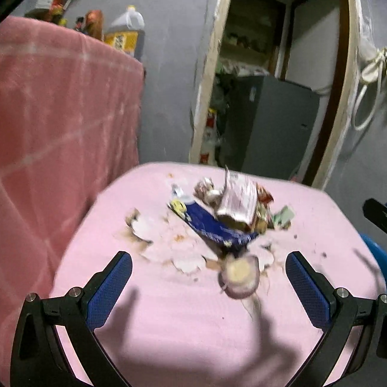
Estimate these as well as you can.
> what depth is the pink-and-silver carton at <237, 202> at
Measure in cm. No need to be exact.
22 cm.
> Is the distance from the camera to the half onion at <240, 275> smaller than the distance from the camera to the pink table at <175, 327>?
No.
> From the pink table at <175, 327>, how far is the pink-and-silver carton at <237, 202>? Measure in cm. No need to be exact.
16 cm.
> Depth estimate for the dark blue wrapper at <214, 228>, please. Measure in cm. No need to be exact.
21 cm.
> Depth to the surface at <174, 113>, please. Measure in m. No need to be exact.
0.63 m.
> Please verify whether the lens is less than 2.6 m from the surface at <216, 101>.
Yes.
